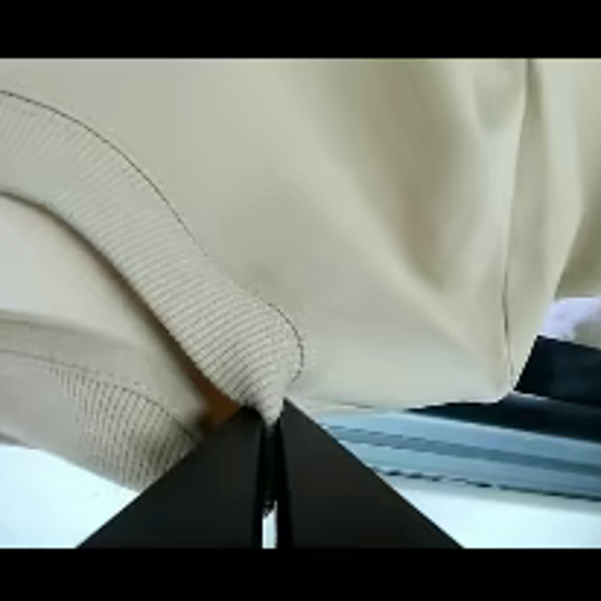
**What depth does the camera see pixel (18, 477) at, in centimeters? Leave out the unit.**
32.6

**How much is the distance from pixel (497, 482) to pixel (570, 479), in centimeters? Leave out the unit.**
5.1

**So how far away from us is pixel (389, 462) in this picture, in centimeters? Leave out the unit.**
38.1

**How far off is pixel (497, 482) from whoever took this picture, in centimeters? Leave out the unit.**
40.6

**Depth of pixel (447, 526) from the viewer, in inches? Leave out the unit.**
16.0

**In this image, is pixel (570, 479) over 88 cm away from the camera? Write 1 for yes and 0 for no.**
0

